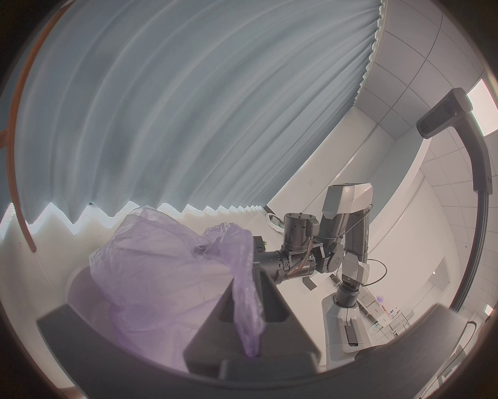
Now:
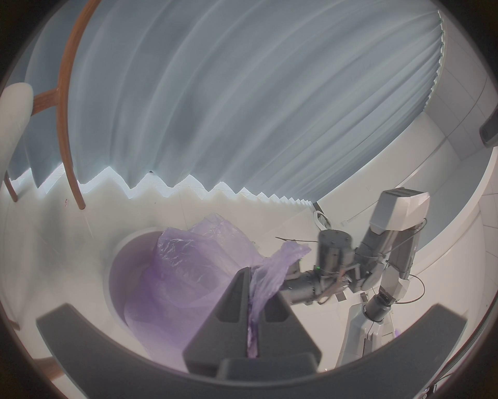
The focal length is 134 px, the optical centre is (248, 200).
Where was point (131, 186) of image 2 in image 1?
[73, 221]
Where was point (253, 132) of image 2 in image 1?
[184, 149]
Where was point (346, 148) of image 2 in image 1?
[281, 151]
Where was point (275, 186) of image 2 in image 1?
[220, 197]
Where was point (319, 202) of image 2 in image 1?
[269, 204]
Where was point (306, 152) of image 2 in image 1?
[242, 161]
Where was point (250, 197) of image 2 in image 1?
[197, 213]
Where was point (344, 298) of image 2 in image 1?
[314, 286]
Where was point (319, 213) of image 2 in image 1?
[271, 215]
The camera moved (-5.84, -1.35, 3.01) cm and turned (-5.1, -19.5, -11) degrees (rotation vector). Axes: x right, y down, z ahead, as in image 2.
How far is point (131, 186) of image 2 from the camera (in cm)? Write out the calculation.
Match in image 1: (73, 221)
Lens distortion: too large to triangulate
Estimated depth: about 41.5 cm
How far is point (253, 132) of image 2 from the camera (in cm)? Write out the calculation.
Match in image 1: (184, 149)
Lens distortion: too large to triangulate
Estimated depth: about 50.5 cm
